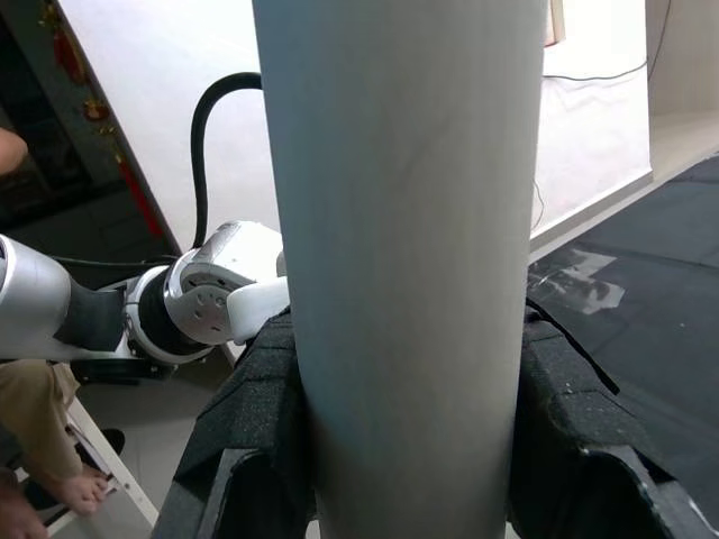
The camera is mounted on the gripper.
Prompt: How much distance separates the camera from point (688, 299) (inches)?
Response: 18.5

Prompt: Guess how far point (283, 97) is from the lens. Use inches.
Response: 2.3

Prompt: What is the depth separation between point (391, 158) and point (698, 334), the farther of the two (inches)?
Response: 14.4

